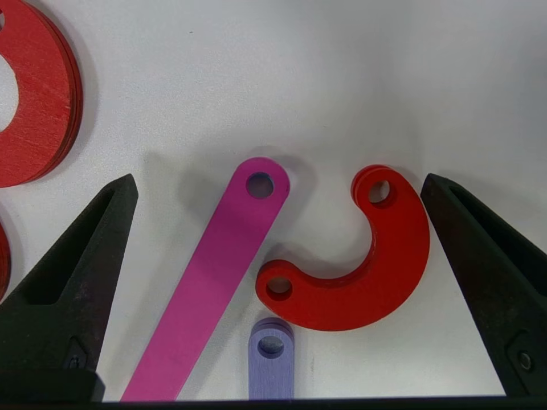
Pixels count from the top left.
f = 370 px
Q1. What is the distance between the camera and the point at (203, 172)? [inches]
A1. 5.4

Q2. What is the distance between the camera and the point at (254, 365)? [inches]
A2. 5.8

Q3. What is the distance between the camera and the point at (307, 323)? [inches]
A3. 5.5

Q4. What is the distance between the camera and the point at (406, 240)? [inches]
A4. 5.2

